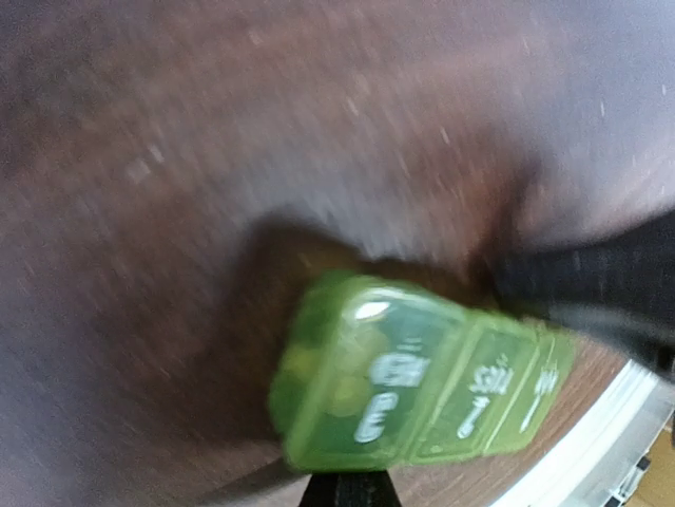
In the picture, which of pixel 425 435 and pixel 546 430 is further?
pixel 546 430

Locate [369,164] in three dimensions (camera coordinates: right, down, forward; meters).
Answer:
(0.005, -0.022, 0.075)

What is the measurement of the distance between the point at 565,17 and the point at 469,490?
205mm

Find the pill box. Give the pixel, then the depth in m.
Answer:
(421, 386), 0.066 m

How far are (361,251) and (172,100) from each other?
0.168 ft

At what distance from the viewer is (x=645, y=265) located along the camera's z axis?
0.063m

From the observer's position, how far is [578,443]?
7.67 inches

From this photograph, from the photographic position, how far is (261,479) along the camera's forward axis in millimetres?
86

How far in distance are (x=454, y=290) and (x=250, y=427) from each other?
0.215ft

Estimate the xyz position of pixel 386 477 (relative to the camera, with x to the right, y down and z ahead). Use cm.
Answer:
(0.9, 4.8, 6.9)

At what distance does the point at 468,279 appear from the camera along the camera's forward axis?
98 mm

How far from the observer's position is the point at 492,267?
0.330ft

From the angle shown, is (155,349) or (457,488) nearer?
(155,349)

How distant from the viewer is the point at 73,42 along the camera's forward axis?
43mm

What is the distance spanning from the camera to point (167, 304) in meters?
0.065

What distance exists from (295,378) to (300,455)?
0.050 feet

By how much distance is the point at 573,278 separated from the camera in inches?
3.01

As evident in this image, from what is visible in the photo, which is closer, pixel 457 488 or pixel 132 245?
pixel 132 245
